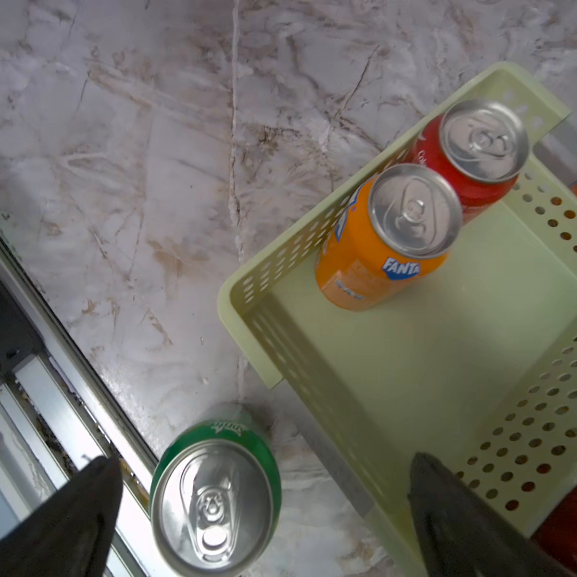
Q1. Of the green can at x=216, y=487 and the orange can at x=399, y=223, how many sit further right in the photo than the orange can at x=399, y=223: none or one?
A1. None.

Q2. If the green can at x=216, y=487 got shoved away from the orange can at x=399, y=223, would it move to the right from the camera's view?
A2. No.

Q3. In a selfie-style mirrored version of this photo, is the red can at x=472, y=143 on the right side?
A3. No.

